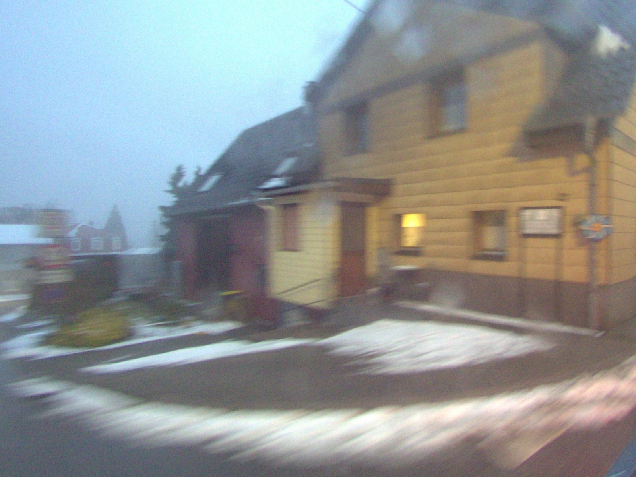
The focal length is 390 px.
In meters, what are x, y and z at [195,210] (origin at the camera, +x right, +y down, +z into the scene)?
(-4.96, -1.10, 16.33)

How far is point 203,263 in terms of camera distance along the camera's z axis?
58.7 feet

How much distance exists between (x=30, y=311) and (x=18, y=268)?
1.01 meters

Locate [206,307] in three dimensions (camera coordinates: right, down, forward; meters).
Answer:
(-4.71, 2.82, 17.09)

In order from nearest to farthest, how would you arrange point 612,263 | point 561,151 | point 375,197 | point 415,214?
point 612,263 → point 561,151 → point 375,197 → point 415,214

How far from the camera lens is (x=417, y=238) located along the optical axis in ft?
29.7

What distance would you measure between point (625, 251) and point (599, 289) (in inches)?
38.4

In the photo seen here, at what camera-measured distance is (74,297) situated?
10.2 metres

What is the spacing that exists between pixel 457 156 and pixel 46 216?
9589 mm

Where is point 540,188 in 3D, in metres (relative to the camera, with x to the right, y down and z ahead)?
(3.80, -0.82, 6.56)

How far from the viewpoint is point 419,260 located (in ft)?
28.0

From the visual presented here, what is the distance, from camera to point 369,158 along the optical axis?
9745mm

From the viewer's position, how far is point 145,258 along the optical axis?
19042mm

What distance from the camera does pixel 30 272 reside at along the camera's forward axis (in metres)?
9.73

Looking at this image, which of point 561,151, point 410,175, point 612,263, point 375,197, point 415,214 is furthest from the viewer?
point 415,214

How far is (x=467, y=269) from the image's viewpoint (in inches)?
300

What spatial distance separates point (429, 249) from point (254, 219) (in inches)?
292

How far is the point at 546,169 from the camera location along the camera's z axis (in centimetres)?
646

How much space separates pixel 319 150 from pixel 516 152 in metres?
5.70

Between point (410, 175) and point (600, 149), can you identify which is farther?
point (410, 175)

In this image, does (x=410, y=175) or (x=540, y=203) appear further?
(x=410, y=175)

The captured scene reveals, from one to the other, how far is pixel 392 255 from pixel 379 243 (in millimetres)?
533

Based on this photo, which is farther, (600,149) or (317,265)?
(317,265)
